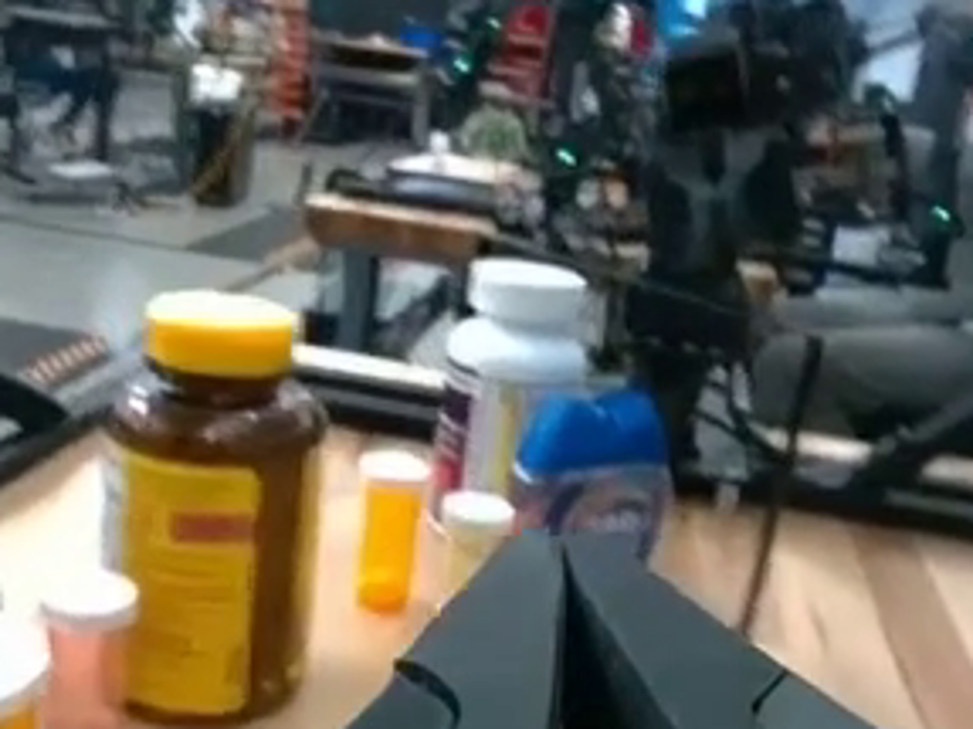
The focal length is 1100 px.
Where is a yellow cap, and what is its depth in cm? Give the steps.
Position in the image: (215, 333)
Edge pixels: (147, 335), (296, 335)
Apparent size = 296 - 147 = 149 px
Physical size ~ 4.7 cm
Depth = focal length * physical size / apparent size = 1100 * 4.7 / 149 = 34.7 cm
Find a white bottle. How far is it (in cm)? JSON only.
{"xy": [517, 350], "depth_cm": 48.0}
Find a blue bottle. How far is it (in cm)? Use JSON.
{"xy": [591, 466], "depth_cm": 45.7}
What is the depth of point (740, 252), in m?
0.584
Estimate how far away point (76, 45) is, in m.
5.223
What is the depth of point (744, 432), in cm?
77.4
